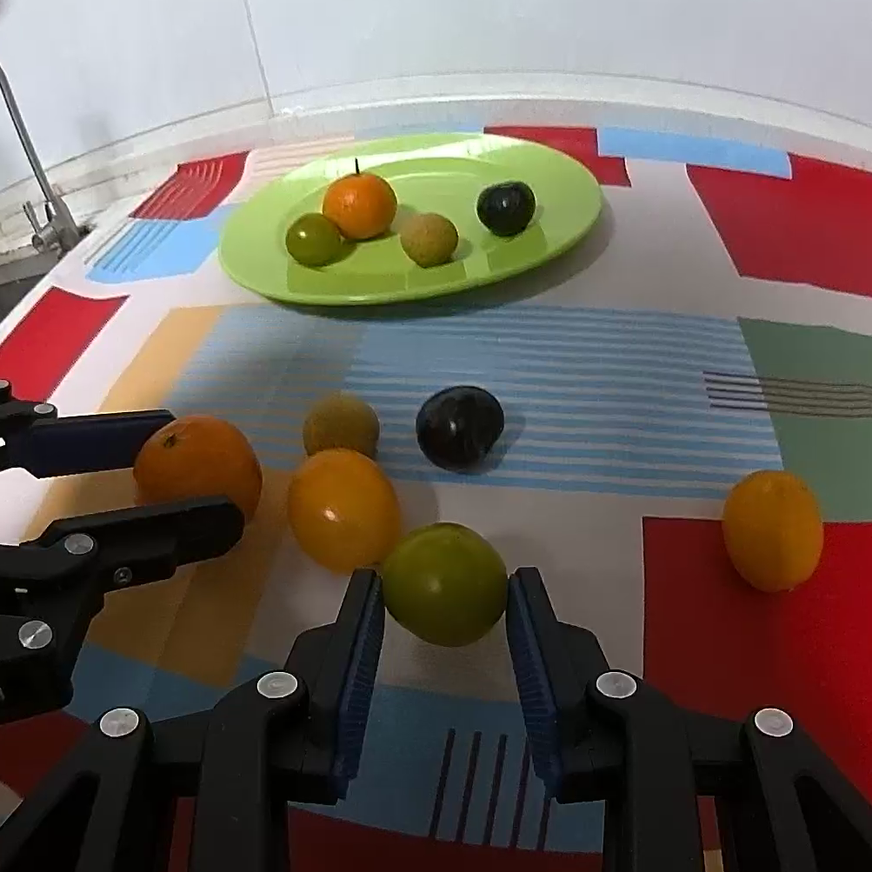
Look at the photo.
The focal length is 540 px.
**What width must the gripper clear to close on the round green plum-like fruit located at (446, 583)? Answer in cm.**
around 2.8 cm

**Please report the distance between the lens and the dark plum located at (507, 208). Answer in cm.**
around 24.9 cm

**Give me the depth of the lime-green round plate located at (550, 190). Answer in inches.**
around 11.0 in

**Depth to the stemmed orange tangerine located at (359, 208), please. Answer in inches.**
around 10.1 in

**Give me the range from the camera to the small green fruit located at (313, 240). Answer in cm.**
around 25.2 cm

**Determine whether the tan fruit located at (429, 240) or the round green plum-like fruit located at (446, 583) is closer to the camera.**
the round green plum-like fruit

